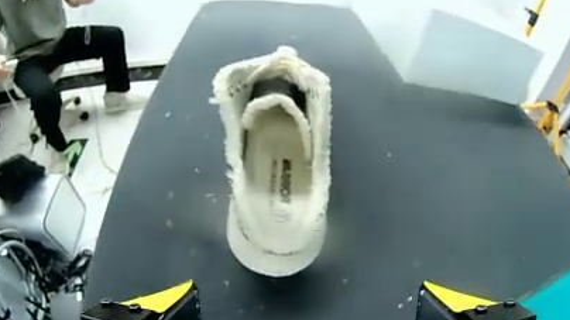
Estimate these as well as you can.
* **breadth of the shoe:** 7.7 cm
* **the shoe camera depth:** 26.6 cm
